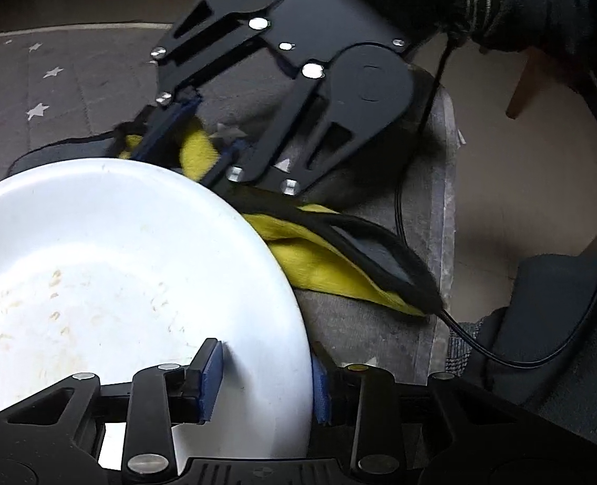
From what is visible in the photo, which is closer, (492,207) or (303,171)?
(303,171)

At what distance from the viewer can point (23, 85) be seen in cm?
30.8

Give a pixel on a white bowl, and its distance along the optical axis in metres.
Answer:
[86, 290], 0.173 metres

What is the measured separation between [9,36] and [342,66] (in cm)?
54.4

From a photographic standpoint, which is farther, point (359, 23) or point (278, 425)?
point (359, 23)

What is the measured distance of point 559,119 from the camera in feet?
5.654

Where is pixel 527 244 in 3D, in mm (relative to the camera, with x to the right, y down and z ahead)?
(778, -1, 1167)

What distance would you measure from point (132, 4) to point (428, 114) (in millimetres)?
2601

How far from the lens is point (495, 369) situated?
0.676ft

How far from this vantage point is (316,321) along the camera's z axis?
0.188 metres

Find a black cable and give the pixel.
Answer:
(580,322)

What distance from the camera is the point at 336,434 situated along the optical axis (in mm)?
148

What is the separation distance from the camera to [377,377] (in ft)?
0.319

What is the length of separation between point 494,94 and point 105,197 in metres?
2.054

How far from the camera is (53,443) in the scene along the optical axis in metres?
0.056

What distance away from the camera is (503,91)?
177.6cm

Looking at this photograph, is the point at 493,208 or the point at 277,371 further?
the point at 493,208

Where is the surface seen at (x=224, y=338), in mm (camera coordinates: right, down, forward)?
(-30, 39, 155)

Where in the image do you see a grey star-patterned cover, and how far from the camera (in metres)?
(1, 95), 0.298 metres

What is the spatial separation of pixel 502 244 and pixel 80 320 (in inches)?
49.39
